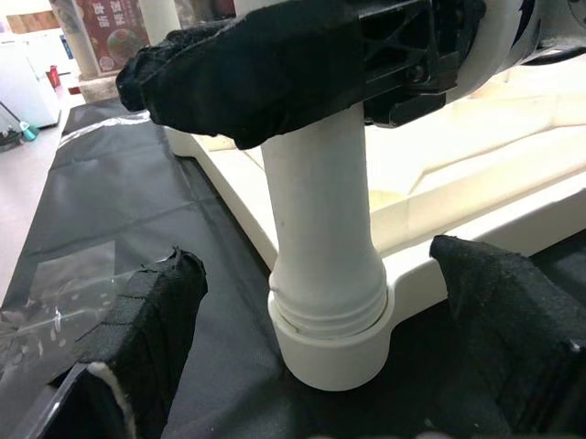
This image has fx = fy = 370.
<question>Compare the spot at pixel <567, 316> with the corner collar at <334, 343>: which one is closer to the camera?</question>
<answer>spot at pixel <567, 316></answer>
<question>How far away does the spot at pixel <48, 190> sit from the point where this was shot (centimetres)?</question>
<answer>41.2</answer>
<question>Work out whether the spot at pixel <520, 347> or the spot at pixel <246, 366> is the more distant one.</question>
<answer>spot at pixel <246, 366></answer>
<question>How far off is the spot at pixel <509, 59> from whoever took this picture (centimetres)?</question>
<answer>14.6</answer>
<question>Please report the distance between the lens and the spot at pixel <326, 351>. (in centimetres)</question>
<answer>15.2</answer>
<question>the depth at the spot at pixel <210, 72> (centimetres)?</question>
<answer>7.3</answer>
